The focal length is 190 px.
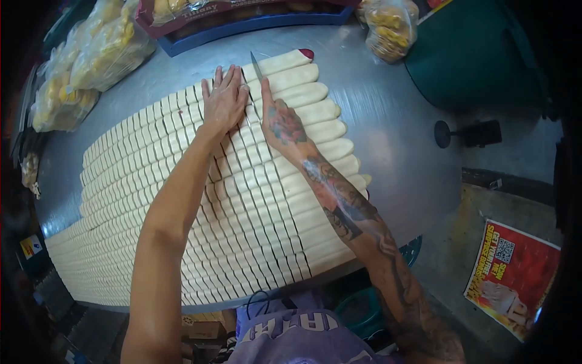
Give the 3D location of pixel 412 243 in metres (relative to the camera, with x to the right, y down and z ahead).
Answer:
(0.815, 0.364, 0.922)

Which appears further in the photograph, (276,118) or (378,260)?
(276,118)

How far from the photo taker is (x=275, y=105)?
1.123 feet

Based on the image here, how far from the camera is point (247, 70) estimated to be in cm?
41.2

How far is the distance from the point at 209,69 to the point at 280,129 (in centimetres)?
28.7

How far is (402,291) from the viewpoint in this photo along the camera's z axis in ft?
0.656

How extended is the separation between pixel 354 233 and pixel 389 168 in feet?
1.081

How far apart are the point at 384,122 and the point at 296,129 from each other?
0.336 metres

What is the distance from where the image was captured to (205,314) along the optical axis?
1.325 metres

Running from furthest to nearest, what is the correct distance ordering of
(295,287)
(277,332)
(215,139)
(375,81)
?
(295,287), (375,81), (215,139), (277,332)

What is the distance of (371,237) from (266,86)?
362 millimetres

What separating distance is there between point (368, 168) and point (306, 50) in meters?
0.381

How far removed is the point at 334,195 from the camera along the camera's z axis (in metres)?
0.315

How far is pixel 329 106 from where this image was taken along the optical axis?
0.446 metres

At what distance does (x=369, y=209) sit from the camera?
302mm

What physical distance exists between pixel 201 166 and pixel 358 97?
45.9 cm

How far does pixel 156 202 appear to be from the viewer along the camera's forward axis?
0.247m

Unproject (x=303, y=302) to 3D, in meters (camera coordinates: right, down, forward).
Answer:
(0.064, 0.370, 0.500)

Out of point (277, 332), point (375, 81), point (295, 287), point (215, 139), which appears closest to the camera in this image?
point (277, 332)

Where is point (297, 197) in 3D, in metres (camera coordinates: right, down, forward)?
(0.036, 0.032, 0.481)

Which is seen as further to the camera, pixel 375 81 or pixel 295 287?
pixel 295 287

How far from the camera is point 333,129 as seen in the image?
0.448 metres

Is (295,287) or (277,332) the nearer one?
(277,332)
